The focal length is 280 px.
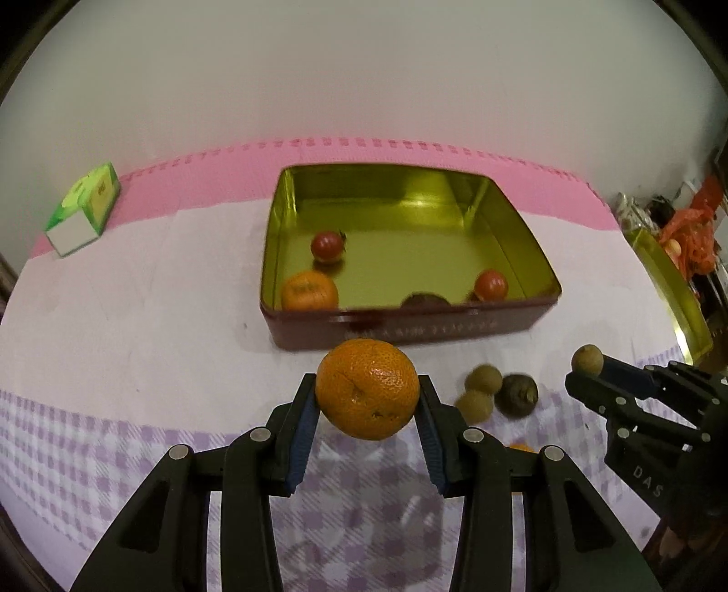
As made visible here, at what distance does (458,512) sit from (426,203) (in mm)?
309

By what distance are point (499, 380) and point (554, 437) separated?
0.268ft

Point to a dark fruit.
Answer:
[426, 299]

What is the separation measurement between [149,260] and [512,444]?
380 millimetres

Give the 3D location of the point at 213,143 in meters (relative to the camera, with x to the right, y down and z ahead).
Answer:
(-0.243, -0.263, 0.343)

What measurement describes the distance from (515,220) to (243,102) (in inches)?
15.73

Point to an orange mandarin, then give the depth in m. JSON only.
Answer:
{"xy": [367, 390], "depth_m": 0.095}

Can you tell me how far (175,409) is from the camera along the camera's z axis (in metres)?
0.163

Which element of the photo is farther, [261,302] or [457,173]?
[457,173]

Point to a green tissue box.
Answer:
(84,209)

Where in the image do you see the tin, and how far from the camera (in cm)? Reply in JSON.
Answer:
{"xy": [410, 325], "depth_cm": 18.6}

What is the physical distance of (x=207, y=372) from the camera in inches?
7.16

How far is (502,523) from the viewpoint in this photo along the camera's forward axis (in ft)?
0.138

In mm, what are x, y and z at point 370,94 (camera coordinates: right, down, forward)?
(8, -315, 326)

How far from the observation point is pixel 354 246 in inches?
10.31

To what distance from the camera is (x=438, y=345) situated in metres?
0.213

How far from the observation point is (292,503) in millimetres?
142

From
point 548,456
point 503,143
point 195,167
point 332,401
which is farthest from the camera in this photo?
point 503,143

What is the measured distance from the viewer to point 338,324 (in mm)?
174

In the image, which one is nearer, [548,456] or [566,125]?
[548,456]

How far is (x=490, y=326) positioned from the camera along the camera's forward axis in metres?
0.204
